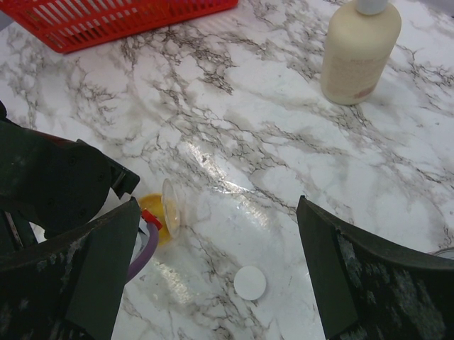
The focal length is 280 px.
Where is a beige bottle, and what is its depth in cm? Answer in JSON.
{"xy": [364, 27], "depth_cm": 29.4}
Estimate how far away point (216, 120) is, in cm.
43.6
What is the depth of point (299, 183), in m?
0.373
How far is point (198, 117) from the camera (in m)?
0.444
